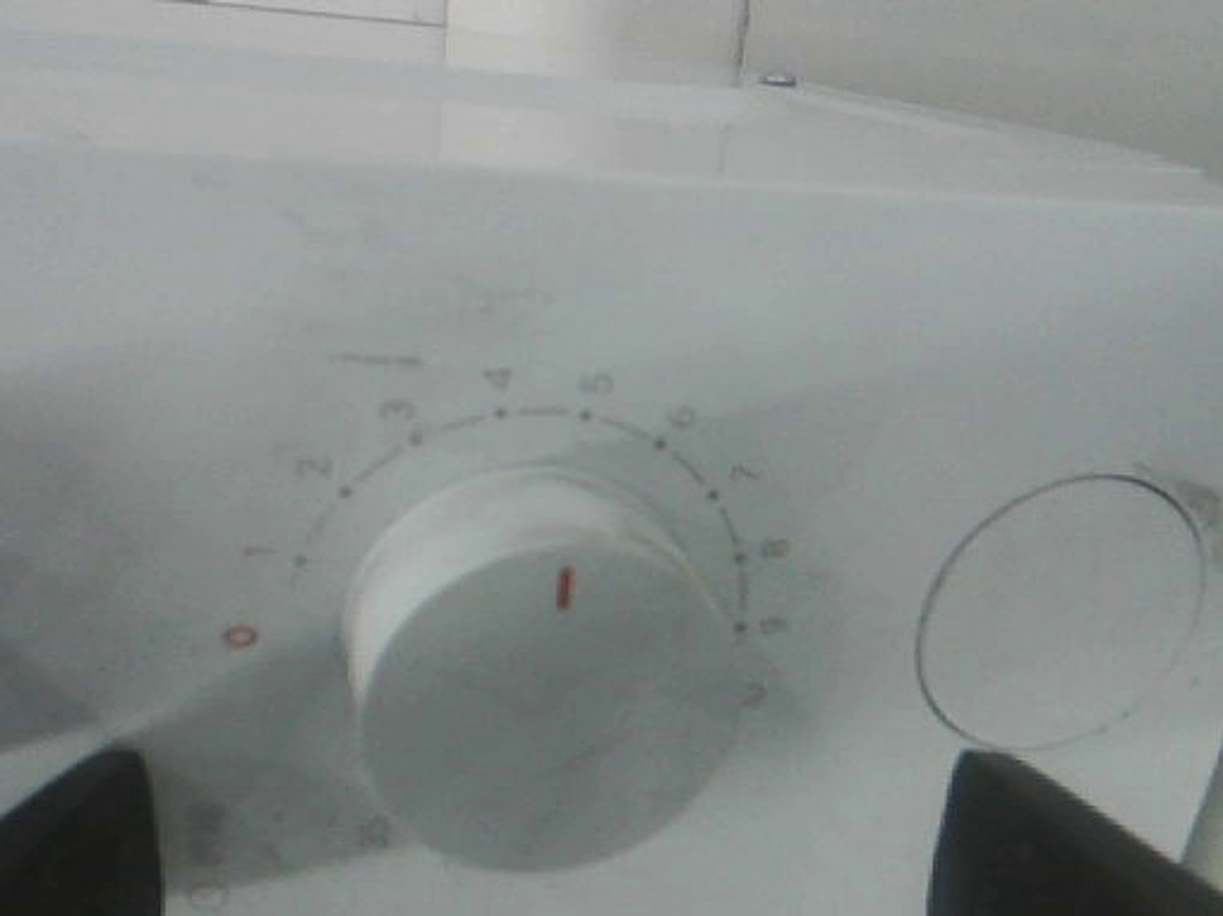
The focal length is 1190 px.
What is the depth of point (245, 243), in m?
0.104
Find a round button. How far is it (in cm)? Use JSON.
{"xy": [1065, 612], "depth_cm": 13.7}
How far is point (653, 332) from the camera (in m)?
0.114
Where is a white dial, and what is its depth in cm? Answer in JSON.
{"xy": [533, 696], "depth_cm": 10.8}
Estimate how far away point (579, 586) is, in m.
0.105
